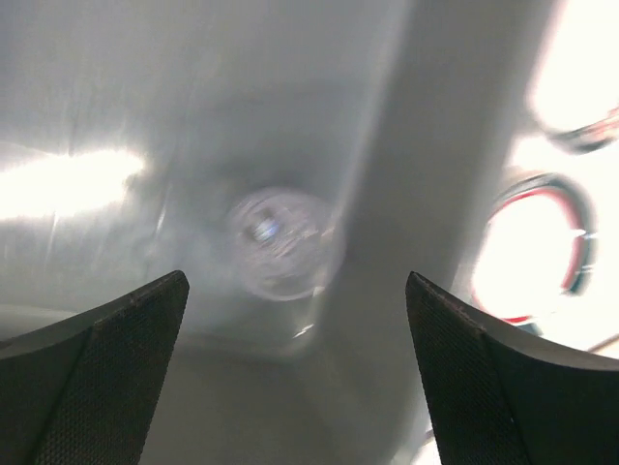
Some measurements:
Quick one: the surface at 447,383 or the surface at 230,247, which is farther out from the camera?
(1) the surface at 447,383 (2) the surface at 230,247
(2)

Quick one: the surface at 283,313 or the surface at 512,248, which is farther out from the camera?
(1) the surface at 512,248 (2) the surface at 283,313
(1)

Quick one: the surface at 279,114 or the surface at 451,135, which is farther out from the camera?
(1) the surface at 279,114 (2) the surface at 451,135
(1)

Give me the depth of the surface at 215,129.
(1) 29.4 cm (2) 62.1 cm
(1)

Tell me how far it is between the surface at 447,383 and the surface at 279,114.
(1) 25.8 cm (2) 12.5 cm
(1)

